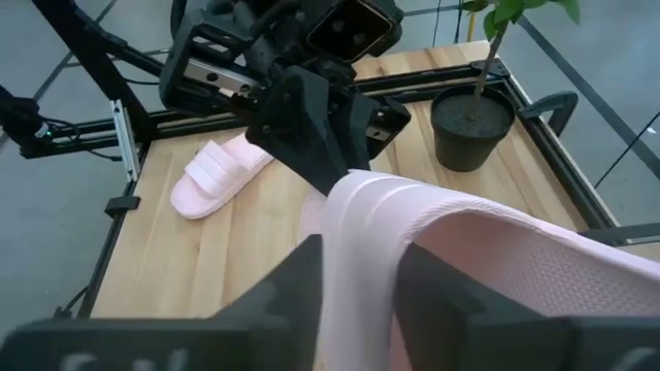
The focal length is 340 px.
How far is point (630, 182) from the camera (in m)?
1.442
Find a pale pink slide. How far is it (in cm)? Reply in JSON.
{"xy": [225, 165], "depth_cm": 55.5}
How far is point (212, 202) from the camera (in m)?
0.553
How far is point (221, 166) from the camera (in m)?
0.554
